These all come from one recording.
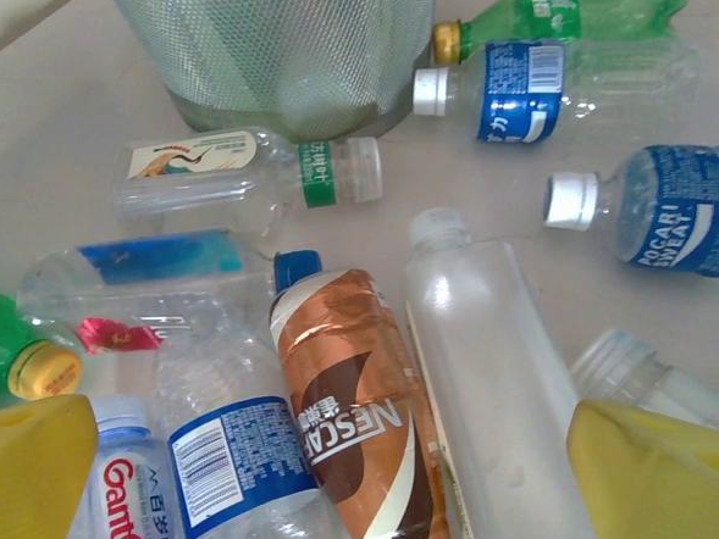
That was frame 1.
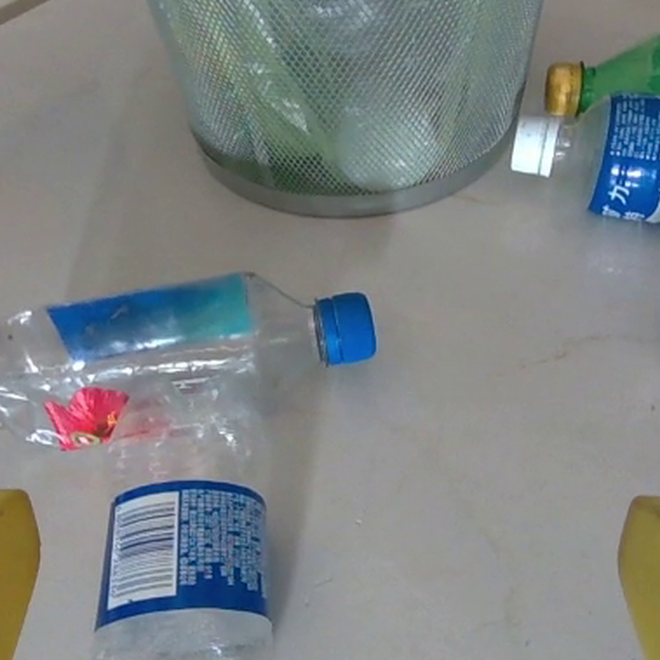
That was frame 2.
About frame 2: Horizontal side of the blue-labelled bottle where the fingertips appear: right
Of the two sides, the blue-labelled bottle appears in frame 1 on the right.
